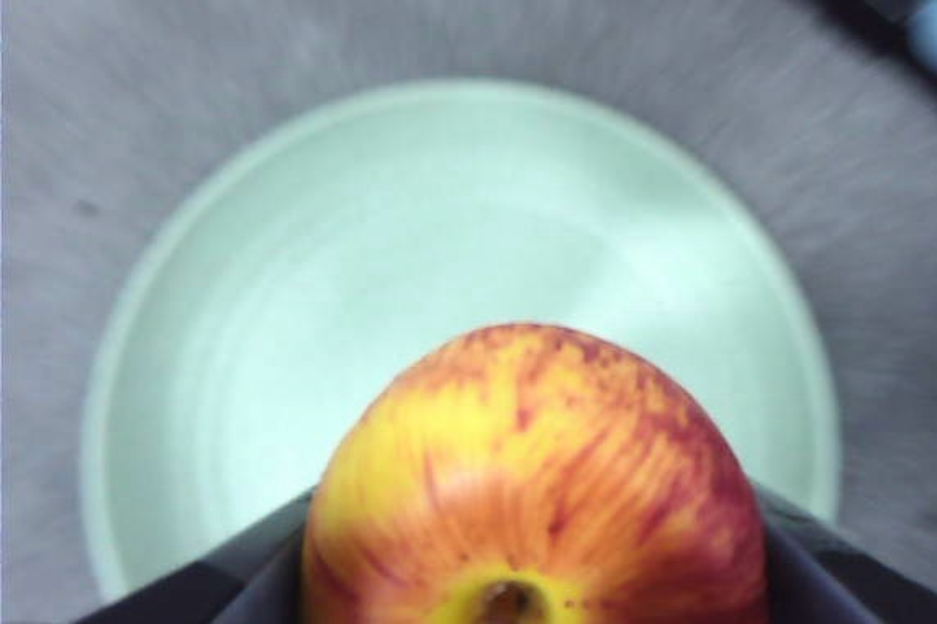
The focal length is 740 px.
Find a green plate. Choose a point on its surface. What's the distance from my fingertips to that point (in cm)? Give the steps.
Where the fingertips would meet: pixel (536, 493), depth ≈ 13.4 cm
Green plate: pixel (413, 215), depth ≈ 23.6 cm
Ahead = object depth - fingertip depth = 23.6 - 13.4 = 10.2 cm
Right of the fingertips ≈ -3.9 cm
Down from the fingertips ≈ -6.9 cm
Distance = sqrt(ahead^2 + right^2 + down^2) = sqrt(10.2^2 + (-3.9)^2 + (-6.9)^2) = 12.9 cm
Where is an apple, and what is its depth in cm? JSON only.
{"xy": [533, 516], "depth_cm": 8.6}
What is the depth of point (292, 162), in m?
0.236
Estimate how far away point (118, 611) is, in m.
0.084
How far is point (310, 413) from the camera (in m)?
0.227
